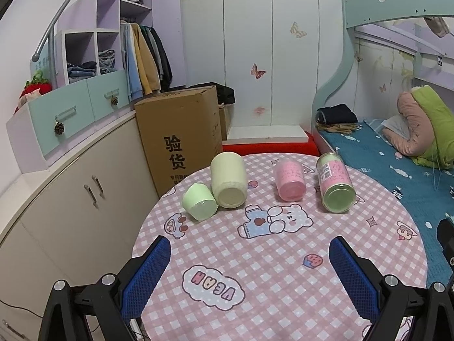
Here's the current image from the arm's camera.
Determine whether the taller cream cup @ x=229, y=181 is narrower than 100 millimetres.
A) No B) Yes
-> B) Yes
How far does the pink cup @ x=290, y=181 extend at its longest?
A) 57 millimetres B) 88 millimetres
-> B) 88 millimetres
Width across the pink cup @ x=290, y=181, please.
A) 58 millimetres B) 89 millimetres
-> A) 58 millimetres
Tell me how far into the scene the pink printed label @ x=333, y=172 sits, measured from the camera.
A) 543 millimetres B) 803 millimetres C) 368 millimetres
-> C) 368 millimetres
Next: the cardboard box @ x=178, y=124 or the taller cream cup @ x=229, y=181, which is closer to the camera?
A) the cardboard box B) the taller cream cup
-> B) the taller cream cup
